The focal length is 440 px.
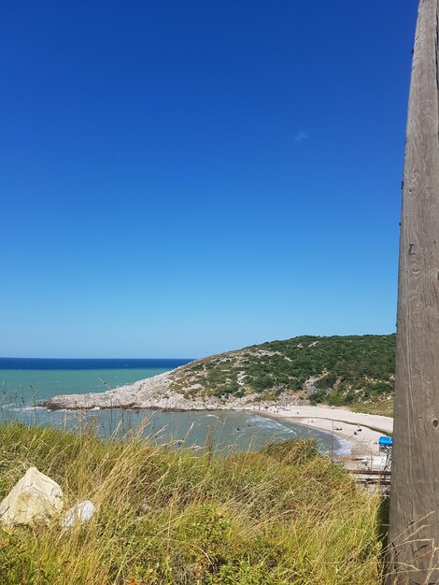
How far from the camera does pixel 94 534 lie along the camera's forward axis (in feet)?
7.09

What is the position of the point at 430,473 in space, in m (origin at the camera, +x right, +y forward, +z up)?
(0.98, 2.02, -0.84)

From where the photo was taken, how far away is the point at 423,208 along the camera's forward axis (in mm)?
2248

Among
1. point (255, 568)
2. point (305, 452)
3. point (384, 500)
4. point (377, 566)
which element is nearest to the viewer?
point (255, 568)

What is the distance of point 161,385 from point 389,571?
33944mm

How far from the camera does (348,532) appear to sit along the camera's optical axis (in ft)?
9.09

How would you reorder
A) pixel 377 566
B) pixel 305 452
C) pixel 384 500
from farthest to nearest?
pixel 305 452
pixel 384 500
pixel 377 566

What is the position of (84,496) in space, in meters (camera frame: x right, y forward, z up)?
(-0.87, 2.80, -1.31)

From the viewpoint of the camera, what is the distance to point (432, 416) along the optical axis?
2059mm

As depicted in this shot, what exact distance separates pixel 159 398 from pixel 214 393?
4052 millimetres

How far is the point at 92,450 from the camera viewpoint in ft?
13.3

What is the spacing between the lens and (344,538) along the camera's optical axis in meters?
2.66

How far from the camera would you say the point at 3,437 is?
4.16 m

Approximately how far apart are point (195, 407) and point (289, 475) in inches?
935

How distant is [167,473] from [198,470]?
627 mm

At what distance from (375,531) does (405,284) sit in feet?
5.23

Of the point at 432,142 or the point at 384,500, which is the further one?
the point at 384,500

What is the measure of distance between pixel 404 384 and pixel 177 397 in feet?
98.8

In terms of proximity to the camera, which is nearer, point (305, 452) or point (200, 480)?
point (200, 480)

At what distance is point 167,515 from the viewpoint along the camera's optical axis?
268 cm

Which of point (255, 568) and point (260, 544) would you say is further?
point (260, 544)

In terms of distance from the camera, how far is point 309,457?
21.6 ft

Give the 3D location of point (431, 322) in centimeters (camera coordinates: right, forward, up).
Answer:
(103, 212, -15)
